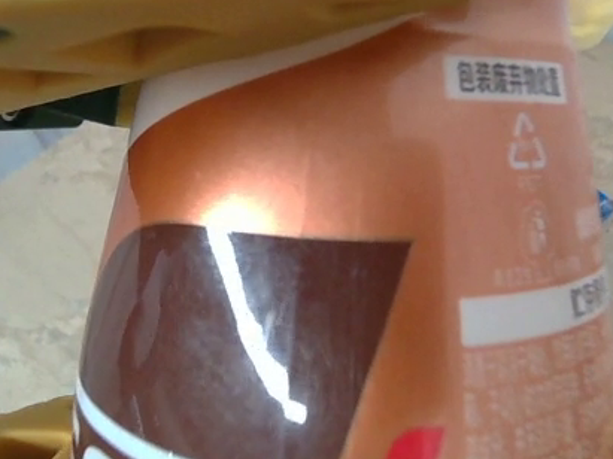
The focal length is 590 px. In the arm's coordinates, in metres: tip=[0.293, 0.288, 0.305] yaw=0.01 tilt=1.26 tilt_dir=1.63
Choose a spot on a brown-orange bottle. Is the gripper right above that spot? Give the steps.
Brown-orange bottle: pixel (351, 342)
Spot straight below the gripper: (343, 401)
Offset right in the image ≈ 0.008 m
Offset up in the image ≈ -0.018 m, after correcting for the viewing angle (in raw pixels, the point is above the landing spot)
Image right, in the arm's axes = (cos(yaw), sin(yaw)) = (cos(0.01), sin(0.01)) = (1.000, 0.010)
Image up, in the arm's axes = (-sin(yaw), cos(yaw)) = (-0.010, 1.000)
Move = offset right × image right + offset up × image up = 0.008 × (1.000, 0.010) + (-0.018) × (-0.010, 1.000) = (0.008, -0.018) m
Goal = tip + move = (0.293, 0.288) + (0.008, -0.018) = (0.301, 0.270) m
Distance to move = √(0.008² + (-0.018)²) = 0.01970 m
Lined up (within 0.02 m)? 0.01970 < 0.02, so yes
